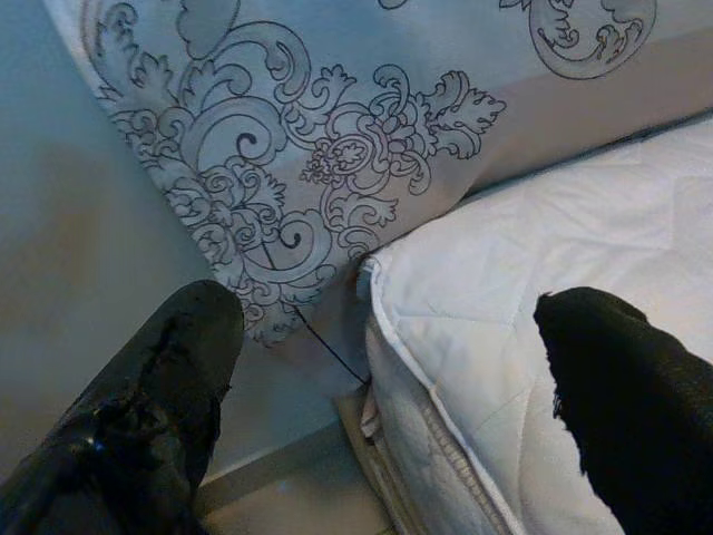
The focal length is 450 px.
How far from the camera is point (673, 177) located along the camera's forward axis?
0.392m

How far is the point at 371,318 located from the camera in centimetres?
37.4

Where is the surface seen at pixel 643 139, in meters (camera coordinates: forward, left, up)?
(0.429, -0.274, 0.117)

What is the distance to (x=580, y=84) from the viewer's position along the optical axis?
0.355 metres

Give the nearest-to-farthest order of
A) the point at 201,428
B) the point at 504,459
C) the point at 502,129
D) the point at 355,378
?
the point at 201,428 < the point at 504,459 < the point at 502,129 < the point at 355,378

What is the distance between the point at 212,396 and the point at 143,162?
0.268 metres

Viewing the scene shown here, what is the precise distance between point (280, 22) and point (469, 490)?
33.2 cm

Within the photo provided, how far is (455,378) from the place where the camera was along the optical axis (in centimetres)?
31.7

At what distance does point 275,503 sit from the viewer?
840 mm

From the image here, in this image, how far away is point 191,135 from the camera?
0.301 m

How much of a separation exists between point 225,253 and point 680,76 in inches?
15.98

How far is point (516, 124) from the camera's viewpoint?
35.9 centimetres

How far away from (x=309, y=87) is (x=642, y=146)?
328 mm

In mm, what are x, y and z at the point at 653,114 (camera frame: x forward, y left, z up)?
(402, -265, 132)

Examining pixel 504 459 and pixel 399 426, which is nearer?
pixel 504 459

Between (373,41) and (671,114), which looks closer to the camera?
(373,41)

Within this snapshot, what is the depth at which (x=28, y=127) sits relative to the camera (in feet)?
1.444
